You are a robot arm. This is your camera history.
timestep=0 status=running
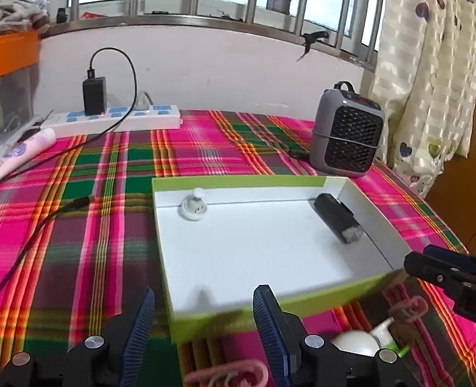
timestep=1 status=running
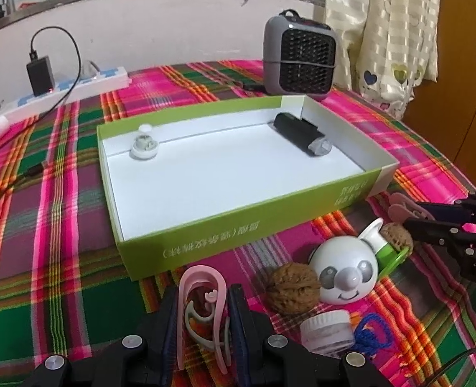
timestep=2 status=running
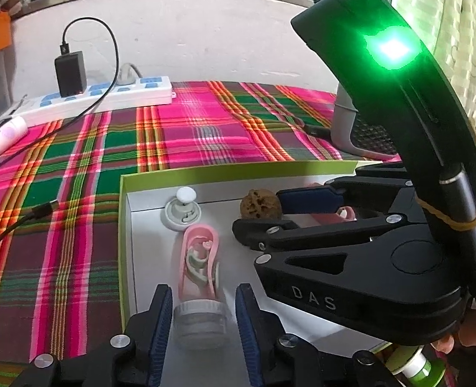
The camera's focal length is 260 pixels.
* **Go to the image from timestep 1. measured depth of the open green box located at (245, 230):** 15.1 cm
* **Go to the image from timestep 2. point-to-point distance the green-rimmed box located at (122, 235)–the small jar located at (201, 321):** 6.4 cm
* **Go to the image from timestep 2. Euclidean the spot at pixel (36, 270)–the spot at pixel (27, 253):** 2.0 cm
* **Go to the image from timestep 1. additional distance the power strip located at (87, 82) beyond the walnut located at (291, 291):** 22.9 cm
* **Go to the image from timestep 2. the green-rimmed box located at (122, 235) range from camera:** 12.9 cm
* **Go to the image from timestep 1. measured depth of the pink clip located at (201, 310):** 10.7 cm
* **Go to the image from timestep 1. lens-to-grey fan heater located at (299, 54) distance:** 32.2 cm
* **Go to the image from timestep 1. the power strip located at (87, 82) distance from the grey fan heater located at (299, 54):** 33.7 cm
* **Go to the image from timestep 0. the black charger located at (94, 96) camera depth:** 36.9 cm
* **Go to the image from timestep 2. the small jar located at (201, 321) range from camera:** 10.3 cm
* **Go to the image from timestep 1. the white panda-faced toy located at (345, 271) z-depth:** 13.1 cm
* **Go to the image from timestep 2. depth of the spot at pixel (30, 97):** 40.4 cm
